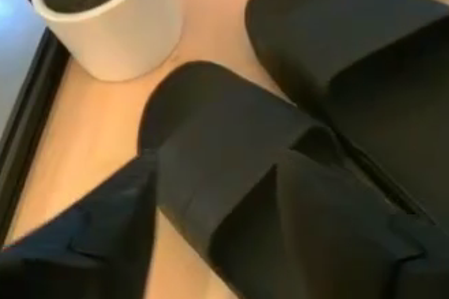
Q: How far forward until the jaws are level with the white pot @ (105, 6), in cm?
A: ~19.8 cm.
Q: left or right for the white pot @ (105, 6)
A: Left.
